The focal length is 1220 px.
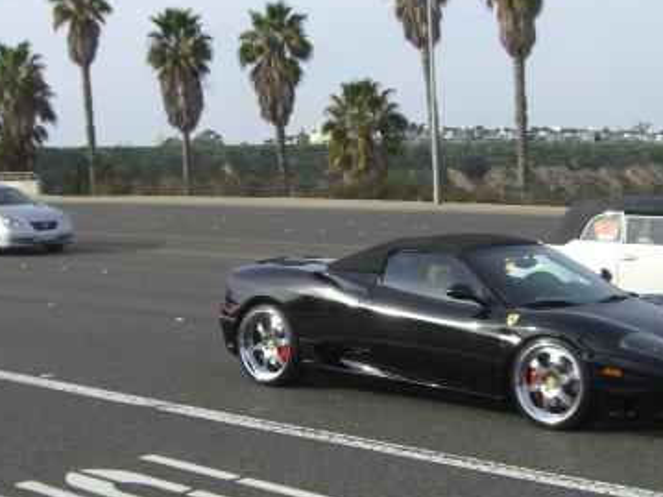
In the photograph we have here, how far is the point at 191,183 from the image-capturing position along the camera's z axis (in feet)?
180

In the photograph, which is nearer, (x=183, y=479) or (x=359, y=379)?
(x=183, y=479)

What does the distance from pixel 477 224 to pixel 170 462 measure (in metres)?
23.7

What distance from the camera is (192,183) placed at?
180 feet

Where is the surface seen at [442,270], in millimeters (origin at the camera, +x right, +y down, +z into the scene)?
(820, 164, 9021)

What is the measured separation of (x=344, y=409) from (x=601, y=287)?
2.15 meters

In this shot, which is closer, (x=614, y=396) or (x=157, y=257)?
(x=614, y=396)

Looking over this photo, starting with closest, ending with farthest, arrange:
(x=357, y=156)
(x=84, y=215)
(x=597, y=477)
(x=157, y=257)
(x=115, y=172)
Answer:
(x=597, y=477) < (x=157, y=257) < (x=84, y=215) < (x=357, y=156) < (x=115, y=172)

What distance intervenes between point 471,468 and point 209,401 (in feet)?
9.49

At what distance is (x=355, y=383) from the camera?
9535 mm

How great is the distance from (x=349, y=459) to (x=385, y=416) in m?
1.23

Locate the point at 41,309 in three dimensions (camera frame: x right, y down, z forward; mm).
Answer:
(-3644, 775, 15682)

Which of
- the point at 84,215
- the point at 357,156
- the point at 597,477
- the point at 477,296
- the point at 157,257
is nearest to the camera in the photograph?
the point at 597,477

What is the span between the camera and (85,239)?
2842 cm

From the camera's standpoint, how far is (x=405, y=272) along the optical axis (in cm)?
924

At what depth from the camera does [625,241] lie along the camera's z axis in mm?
12197

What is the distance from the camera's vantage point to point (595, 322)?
8.13m

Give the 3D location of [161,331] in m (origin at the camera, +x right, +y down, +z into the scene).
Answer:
(-1.85, 0.91, 13.48)

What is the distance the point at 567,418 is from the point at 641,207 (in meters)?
4.78

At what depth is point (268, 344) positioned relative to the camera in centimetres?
1000

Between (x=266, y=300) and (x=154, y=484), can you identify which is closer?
(x=154, y=484)

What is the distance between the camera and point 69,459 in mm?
7874

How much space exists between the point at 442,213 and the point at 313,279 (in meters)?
27.3
